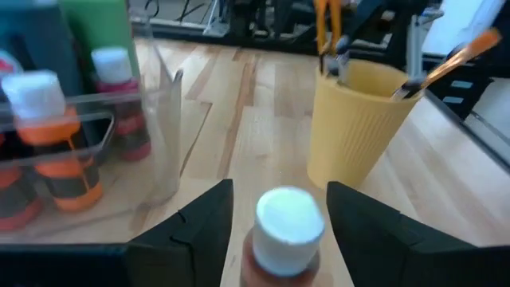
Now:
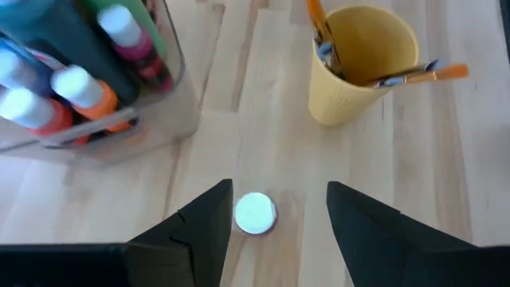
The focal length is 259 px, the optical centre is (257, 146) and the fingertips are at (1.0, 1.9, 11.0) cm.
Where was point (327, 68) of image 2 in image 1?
[341, 85]
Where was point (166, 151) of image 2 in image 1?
[123, 221]
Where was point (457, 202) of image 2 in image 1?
out of view
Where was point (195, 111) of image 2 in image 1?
[175, 176]
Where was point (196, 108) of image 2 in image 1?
[176, 173]
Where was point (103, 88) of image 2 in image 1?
[68, 109]
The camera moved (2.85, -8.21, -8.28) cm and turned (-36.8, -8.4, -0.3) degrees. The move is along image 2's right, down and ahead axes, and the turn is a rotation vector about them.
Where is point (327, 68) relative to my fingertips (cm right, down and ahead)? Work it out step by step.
In image 1: (341, 85)
Lens distortion: small
Without the rotation = (341, 85) rotated by (36.8, 8.4, 0.3) degrees = (449, -182)
Disparity in y = -182 - 68 = -250 px
Pixels from centre = -182 - 146 = -328 px
Depth = (focal length * move down - pixels from centre * move ahead) / disparity = (259 * (-8.21) - (-328) * (-8.28)) / (-250) = (-2126.39 - 2715.84) / (-250) = -4842.23 / (-250) = 19.4 cm
Right of the camera = (x - centre x) * depth / focal length = (327 - 257) * 19.4 / 259 = 5.2 cm
Down from the camera = (y - centre y) * depth / focal length = (68 - 146) * 19.4 / 259 = -5.8 cm
From the fingertips = (right, down, depth) - fingertips = (5.2, -5.8, 19.4) - (1.0, 1.9, 11.0) = (4.2, -7.7, 8.4) cm
Would the fingertips close on that exact spot? no
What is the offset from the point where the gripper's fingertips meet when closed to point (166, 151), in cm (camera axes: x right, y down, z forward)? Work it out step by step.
In image 1: (123, 221)
Lens distortion: small
Without the rotation = (123, 221) rotated by (36.8, 8.4, 0.3) degrees = (166, 48)
Disparity in y = 48 - 151 = -103 px
Pixels from centre = 48 - 146 = -98 px
Depth = (focal length * move down - pixels from centre * move ahead) / disparity = (259 * (-8.21) - (-98) * (-8.28)) / (-103) = (-2126.39 - 811.44) / (-103) = -2937.83 / (-103) = 28.5 cm
Right of the camera = (x - centre x) * depth / focal length = (166 - 257) * 28.5 / 259 = -10.0 cm
Down from the camera = (y - centre y) * depth / focal length = (151 - 146) * 28.5 / 259 = 0.6 cm
From the fingertips = (right, down, depth) - fingertips = (-10.0, 0.6, 28.5) - (1.0, 1.9, 11.0) = (-11.0, -1.3, 17.5) cm
Would the fingertips close on that exact spot? no
